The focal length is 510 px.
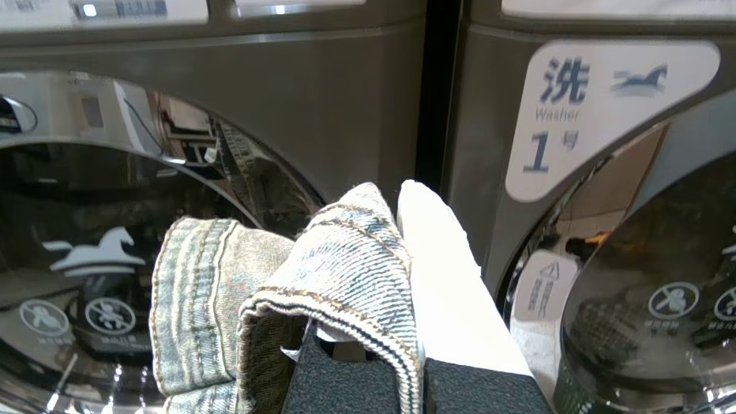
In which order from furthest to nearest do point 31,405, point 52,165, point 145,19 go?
point 31,405 → point 52,165 → point 145,19

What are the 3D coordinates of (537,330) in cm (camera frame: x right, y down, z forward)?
(19.1, 14.0, 58.8)

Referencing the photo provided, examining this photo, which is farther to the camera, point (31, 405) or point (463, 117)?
point (31, 405)

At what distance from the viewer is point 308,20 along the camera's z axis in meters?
0.39

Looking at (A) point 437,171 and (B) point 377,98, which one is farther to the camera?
(A) point 437,171

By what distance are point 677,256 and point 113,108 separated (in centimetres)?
56.6

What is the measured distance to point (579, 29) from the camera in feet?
1.29

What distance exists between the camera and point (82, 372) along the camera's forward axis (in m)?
0.60

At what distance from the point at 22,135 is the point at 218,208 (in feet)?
0.57

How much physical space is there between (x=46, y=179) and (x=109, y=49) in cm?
15.7

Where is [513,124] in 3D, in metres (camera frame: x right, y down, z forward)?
(0.122, -0.069, 0.440)

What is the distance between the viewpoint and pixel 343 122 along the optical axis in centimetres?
44.9

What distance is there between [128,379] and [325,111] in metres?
0.43

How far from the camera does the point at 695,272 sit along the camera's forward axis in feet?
1.85

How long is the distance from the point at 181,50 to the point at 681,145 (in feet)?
1.39

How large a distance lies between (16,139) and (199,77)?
0.17 metres

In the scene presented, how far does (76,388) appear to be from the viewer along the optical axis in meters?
0.62

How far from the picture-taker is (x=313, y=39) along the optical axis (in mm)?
402

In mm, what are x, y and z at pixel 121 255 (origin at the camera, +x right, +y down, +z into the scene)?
(-254, 50, 516)

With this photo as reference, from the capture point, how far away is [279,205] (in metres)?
0.49

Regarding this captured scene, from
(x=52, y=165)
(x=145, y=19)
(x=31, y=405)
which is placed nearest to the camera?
(x=145, y=19)

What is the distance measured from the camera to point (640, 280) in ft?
1.85

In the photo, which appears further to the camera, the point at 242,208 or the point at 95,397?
the point at 95,397
